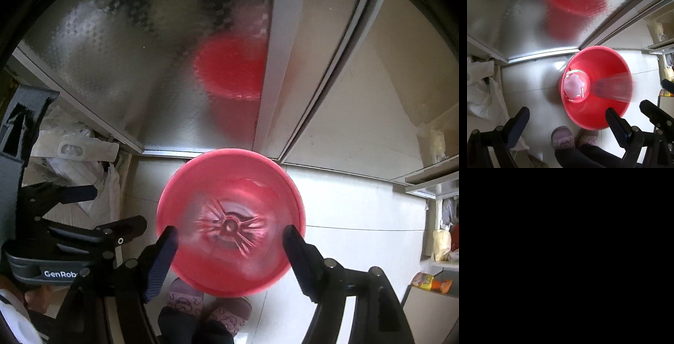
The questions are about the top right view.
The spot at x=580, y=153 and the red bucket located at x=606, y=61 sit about 0.375 m from each other.
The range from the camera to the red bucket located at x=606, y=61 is 0.292 m.
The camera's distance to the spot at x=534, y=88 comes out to 0.406 m.
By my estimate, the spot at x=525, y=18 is 0.126 m from the camera.
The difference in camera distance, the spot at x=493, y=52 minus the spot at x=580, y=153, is -0.140 m.
